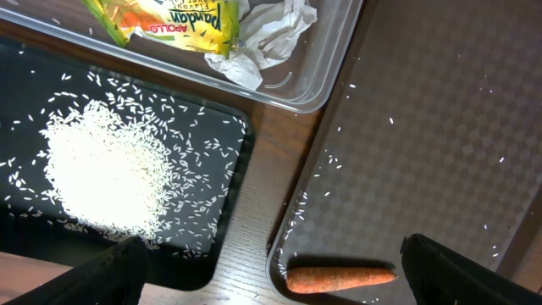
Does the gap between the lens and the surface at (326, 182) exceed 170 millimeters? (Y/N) Y
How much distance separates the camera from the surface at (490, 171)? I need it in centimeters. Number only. 31.9
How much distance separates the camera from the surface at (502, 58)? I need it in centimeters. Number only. 29.6
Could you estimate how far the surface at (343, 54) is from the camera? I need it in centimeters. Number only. 27.9
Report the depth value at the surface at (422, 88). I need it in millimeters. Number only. 294
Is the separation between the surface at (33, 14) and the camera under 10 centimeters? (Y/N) N
